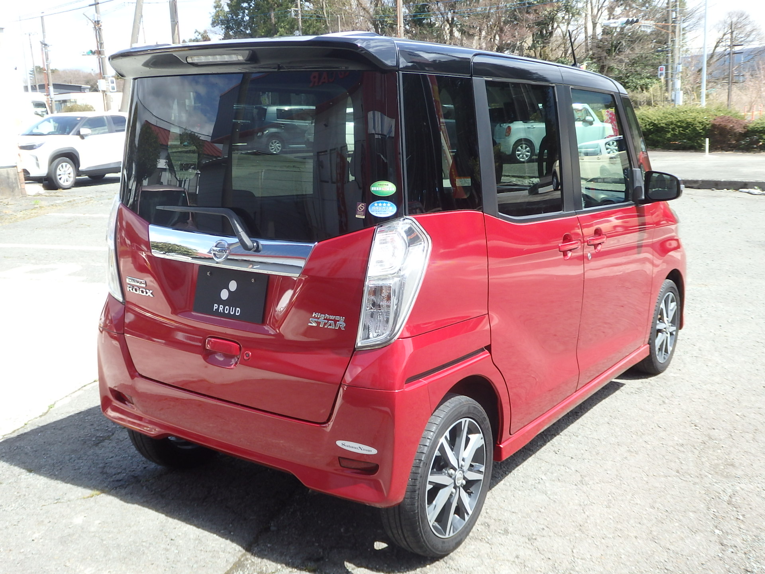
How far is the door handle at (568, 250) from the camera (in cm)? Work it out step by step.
Edges: (558, 245), (580, 245)
Actual span ≈ 9.3 cm
Span in pixels = 580 - 558 = 22 px
Focal length ≈ 820 px
Depth = focal length * actual span / span in pixels = 820 * 9.3 / 22 = 346.6 cm
